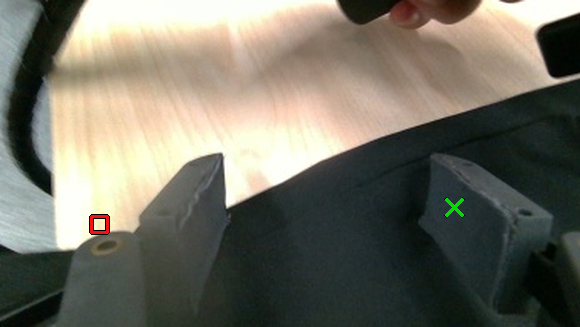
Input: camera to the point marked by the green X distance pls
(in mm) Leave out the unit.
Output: 84
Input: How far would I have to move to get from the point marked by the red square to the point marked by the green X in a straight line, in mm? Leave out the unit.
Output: 102
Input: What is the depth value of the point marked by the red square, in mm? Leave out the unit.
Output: 102
